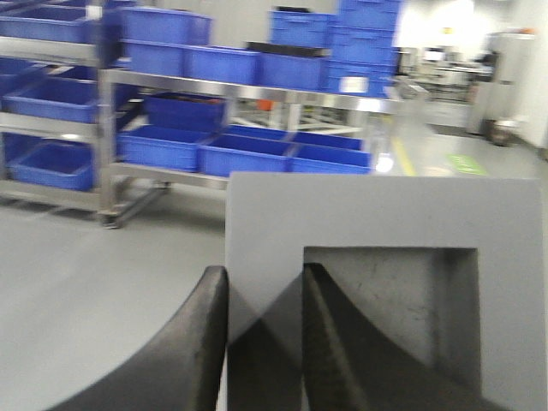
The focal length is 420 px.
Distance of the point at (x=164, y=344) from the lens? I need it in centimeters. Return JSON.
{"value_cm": 8.0}

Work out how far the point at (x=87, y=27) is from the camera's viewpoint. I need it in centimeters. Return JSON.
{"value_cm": 208.6}

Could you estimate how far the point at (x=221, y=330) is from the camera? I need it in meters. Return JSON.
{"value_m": 0.097}

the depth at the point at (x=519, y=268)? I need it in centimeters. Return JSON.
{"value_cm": 12.3}

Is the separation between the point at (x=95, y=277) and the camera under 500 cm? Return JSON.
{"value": true}

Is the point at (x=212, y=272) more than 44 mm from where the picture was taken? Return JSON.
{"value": true}

